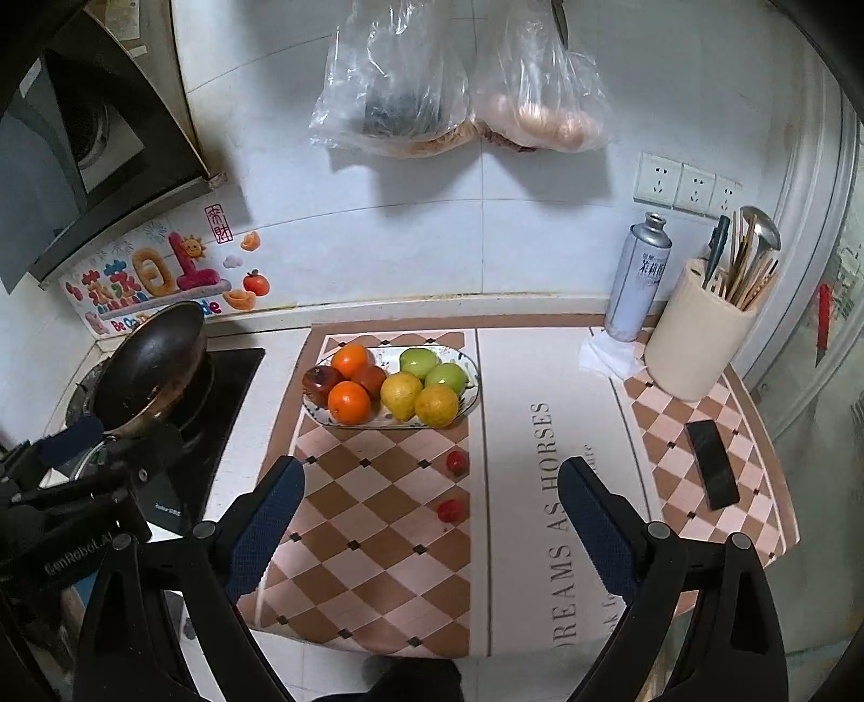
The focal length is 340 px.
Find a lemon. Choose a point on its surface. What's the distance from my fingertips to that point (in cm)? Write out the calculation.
Where the fingertips would meet: at (432, 458), depth ≈ 12.9 cm
Lemon: at (436, 405), depth ≈ 42.1 cm
Ahead = object depth − fingertip depth = 42.1 − 12.9 = 29.2 cm
Right of the fingertips ≈ 0.7 cm
Down from the fingertips ≈ 1.3 cm
Total distance = √(ahead² + right² + down²) = √(29.2² + 0.7² + 1.3²) = 29.2 cm
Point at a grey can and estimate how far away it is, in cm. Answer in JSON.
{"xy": [640, 269], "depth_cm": 45.0}
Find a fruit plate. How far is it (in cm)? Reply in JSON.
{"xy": [385, 357], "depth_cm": 56.4}
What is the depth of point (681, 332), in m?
0.409
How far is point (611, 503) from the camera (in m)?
0.079
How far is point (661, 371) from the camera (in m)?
0.470
